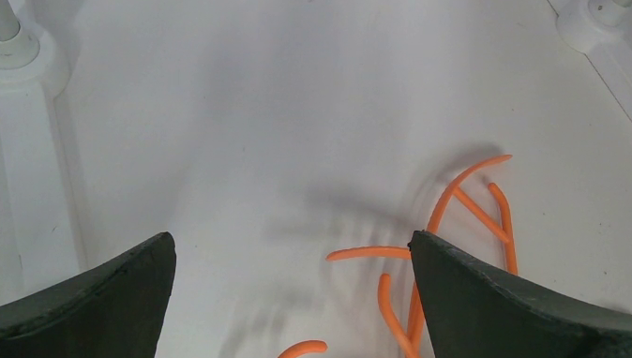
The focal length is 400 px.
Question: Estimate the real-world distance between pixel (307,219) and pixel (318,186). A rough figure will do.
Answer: Just about 28 mm.

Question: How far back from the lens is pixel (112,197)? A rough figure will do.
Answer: About 259 mm from the camera.

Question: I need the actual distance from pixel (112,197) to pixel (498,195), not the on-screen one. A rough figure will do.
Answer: The distance is about 285 mm.

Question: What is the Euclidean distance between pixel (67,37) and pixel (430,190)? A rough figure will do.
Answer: Approximately 304 mm.

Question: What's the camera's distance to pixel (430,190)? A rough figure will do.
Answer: 318 mm, roughly.

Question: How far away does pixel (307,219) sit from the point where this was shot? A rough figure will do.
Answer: Maybe 284 mm.

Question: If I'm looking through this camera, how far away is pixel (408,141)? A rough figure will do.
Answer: Around 333 mm.

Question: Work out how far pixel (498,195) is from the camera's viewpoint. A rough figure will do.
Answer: It's 322 mm away.

